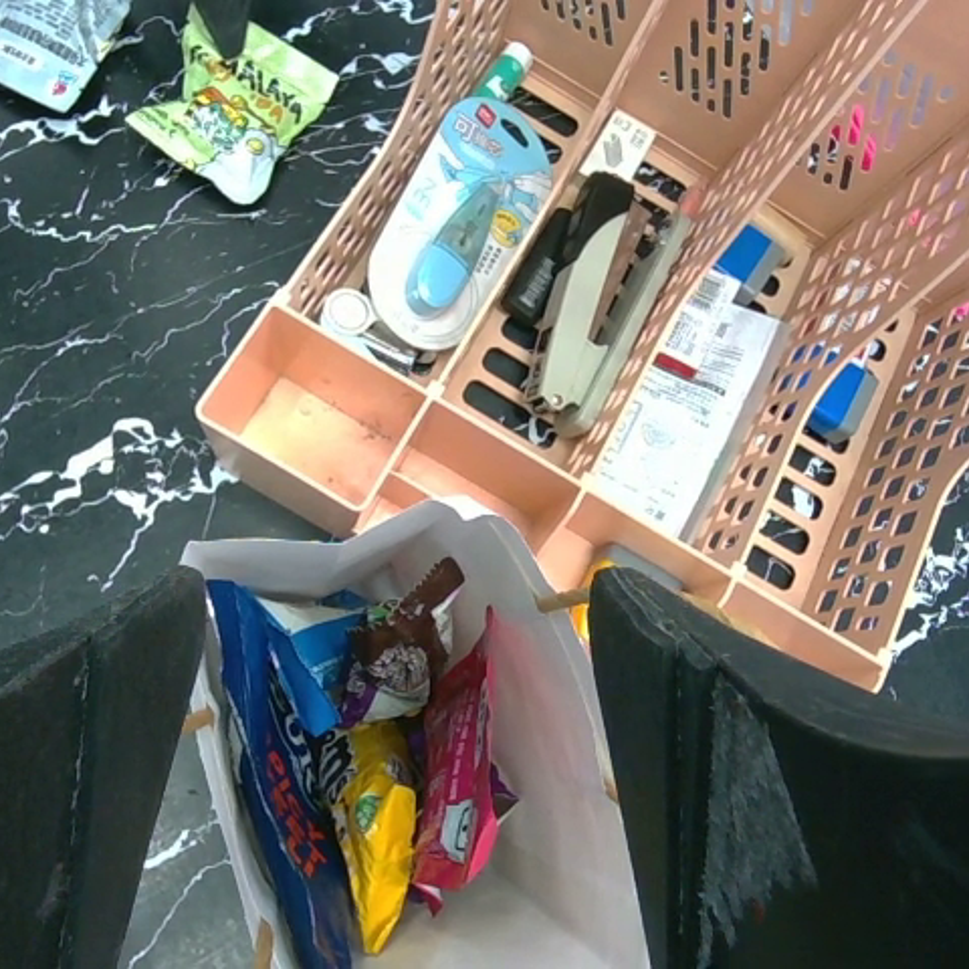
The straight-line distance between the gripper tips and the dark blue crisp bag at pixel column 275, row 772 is 13 cm.
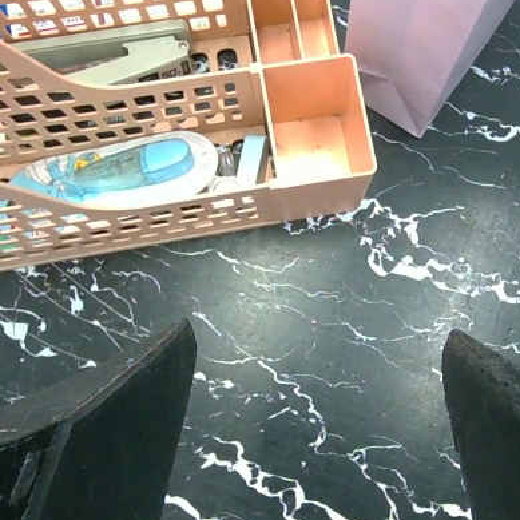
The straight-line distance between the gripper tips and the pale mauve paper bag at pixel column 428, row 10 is 24 cm.
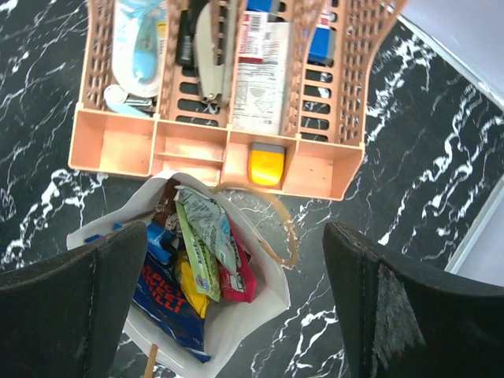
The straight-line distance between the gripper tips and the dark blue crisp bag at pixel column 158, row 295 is 18 cm.
